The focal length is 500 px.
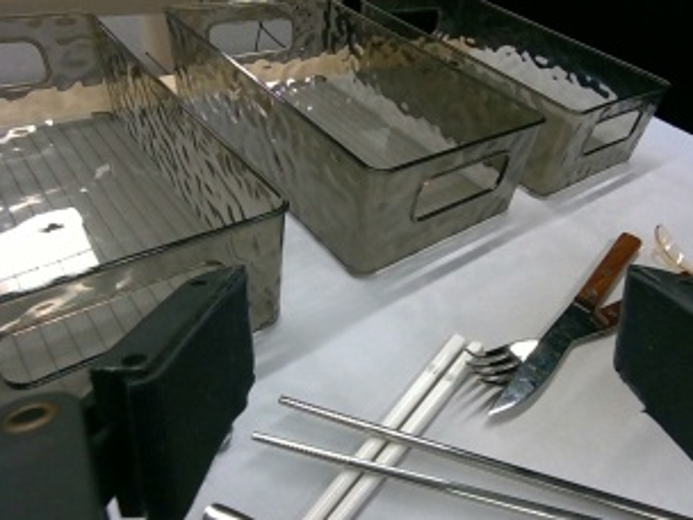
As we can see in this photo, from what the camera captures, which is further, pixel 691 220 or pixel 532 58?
pixel 532 58

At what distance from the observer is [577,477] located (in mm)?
215

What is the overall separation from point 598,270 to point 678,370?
0.26 m

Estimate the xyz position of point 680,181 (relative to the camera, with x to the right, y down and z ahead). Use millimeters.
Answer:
(313, -74, 432)

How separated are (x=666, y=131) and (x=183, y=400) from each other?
61.0 cm

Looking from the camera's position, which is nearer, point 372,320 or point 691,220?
point 372,320

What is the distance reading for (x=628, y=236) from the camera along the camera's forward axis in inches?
13.49

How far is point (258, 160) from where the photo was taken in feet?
1.14

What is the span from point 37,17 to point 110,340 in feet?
0.78

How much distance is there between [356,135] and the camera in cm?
42.5

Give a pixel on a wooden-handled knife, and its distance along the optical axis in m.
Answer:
(561, 331), 0.272 m

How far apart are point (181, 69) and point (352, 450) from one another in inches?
12.74

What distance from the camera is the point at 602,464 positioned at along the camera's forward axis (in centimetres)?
22.1

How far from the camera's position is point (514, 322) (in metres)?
0.28

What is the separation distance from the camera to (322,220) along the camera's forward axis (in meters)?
0.30

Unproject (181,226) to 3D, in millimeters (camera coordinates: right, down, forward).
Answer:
(-100, -20, 314)

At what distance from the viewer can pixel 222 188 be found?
273 millimetres

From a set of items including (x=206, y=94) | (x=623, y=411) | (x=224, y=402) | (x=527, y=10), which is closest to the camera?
(x=224, y=402)
